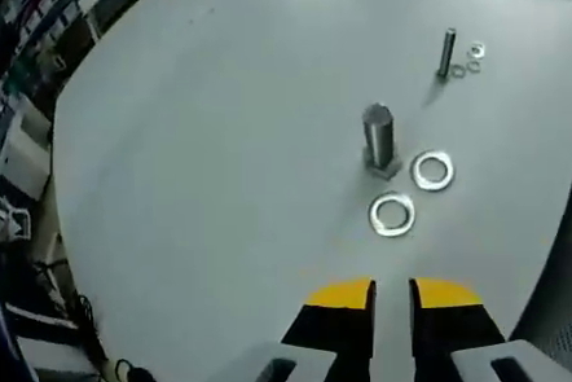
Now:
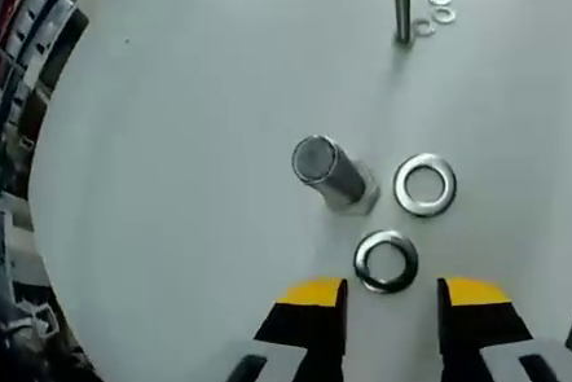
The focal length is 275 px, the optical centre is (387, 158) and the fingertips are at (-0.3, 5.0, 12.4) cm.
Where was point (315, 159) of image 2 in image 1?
[376, 115]
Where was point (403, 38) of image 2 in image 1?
[441, 73]
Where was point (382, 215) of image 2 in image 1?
[398, 181]
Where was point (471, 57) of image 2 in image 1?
[488, 99]
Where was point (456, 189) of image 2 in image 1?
[454, 180]
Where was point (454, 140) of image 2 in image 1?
[463, 151]
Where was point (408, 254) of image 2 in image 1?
[409, 213]
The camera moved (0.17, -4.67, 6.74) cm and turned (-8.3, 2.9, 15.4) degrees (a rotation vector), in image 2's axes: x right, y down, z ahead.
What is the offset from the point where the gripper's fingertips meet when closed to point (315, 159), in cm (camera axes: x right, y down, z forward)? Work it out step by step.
Match in image 1: (376, 115)
Lens distortion: small
Corrected for the turn = (376, 115) rotated by (8.3, -2.9, -15.4) degrees = (345, 80)
Shift in y = 80 - 159 = -79 px
Pixels from centre = 80 - 158 = -78 px
Depth = (focal length · move down - pixels from centre · move ahead) / shift = (275 · (-4.67) - (-78) · 6.74) / (-79) = (-1284.25 - (-525.72)) / (-79) = -758.53 / (-79) = 9.6 cm
Right of the camera = (x - centre x) · depth / focal length = (315 - 387) · 9.6 / 275 = -2.5 cm
Down from the camera = (y - centre y) · depth / focal length = (159 - 158) · 9.6 / 275 = 0.0 cm
Offset = (right, down, depth) - fingertips = (-2.5, 0.0, 9.6) - (-0.3, 5.0, 12.4) = (-2.2, -5.0, -2.8) cm
Between the fingers? no
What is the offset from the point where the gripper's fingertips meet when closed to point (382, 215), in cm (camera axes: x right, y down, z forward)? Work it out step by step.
Match in image 1: (398, 181)
Lens distortion: small
Corrected for the turn = (398, 181) rotated by (8.3, -2.9, -15.4) degrees = (385, 140)
Shift in y = 140 - 215 = -75 px
Pixels from centre = 140 - 158 = -18 px
Depth = (focal length · move down - pixels from centre · move ahead) / shift = (275 · (-4.67) - (-18) · 6.74) / (-75) = (-1284.25 - (-121.32)) / (-75) = -1162.93 / (-75) = 15.5 cm
Right of the camera = (x - centre x) · depth / focal length = (382 - 387) · 15.5 / 275 = -0.3 cm
Down from the camera = (y - centre y) · depth / focal length = (215 - 158) · 15.5 / 275 = 3.2 cm
Offset = (right, down, depth) - fingertips = (-0.3, 3.2, 15.5) - (-0.3, 5.0, 12.4) = (0.0, -1.8, 3.1) cm
Between the fingers? no
